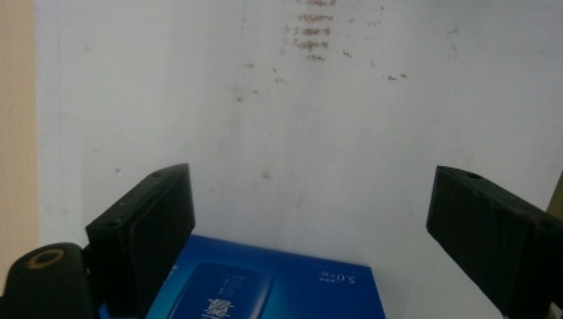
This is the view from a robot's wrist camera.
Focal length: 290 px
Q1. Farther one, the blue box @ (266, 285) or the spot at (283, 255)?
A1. The spot at (283, 255).

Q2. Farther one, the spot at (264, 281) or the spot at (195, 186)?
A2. The spot at (195, 186).

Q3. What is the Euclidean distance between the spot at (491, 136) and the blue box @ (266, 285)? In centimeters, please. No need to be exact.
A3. About 23 cm.

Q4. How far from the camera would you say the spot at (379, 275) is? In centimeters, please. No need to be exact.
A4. About 29 cm.

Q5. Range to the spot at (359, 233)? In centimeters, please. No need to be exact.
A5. About 28 cm.

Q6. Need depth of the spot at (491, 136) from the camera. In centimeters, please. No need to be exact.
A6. About 25 cm.

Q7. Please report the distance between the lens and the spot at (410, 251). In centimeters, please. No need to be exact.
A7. About 28 cm.

